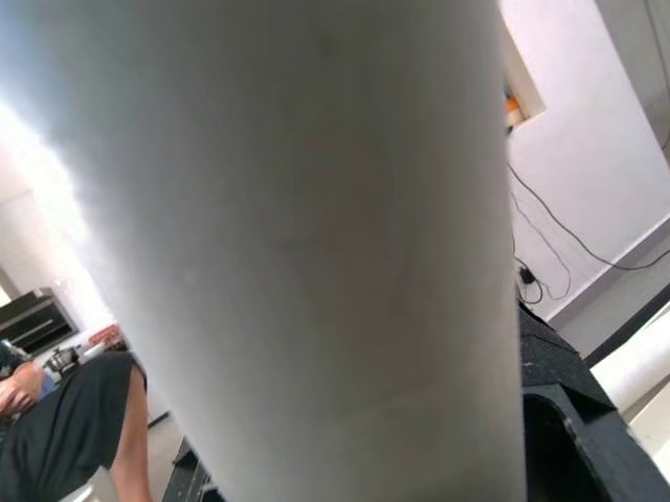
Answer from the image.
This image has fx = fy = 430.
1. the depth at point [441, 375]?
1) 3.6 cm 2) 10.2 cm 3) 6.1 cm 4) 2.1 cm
3
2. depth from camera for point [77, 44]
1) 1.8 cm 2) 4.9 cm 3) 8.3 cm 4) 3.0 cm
2
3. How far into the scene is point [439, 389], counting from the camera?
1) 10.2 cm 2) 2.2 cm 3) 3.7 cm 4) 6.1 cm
4
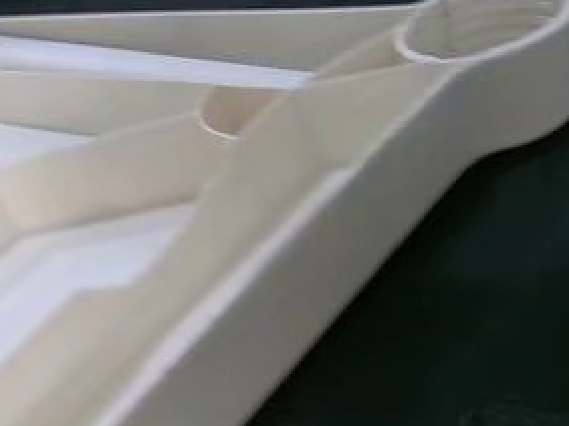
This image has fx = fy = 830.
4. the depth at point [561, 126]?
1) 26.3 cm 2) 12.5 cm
1
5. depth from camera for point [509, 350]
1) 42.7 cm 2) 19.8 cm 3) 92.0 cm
2
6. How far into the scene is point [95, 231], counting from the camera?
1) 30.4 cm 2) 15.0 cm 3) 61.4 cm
1
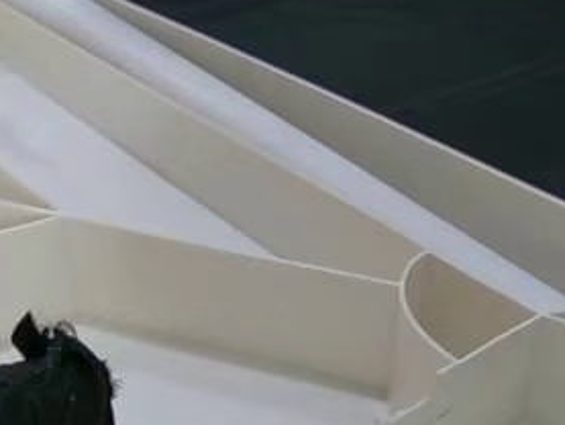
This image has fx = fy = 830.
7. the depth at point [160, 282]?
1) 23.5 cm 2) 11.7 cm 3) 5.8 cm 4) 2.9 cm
1
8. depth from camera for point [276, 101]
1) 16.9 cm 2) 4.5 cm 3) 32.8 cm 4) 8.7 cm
3
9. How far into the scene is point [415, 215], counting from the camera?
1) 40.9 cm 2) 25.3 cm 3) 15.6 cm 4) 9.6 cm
2
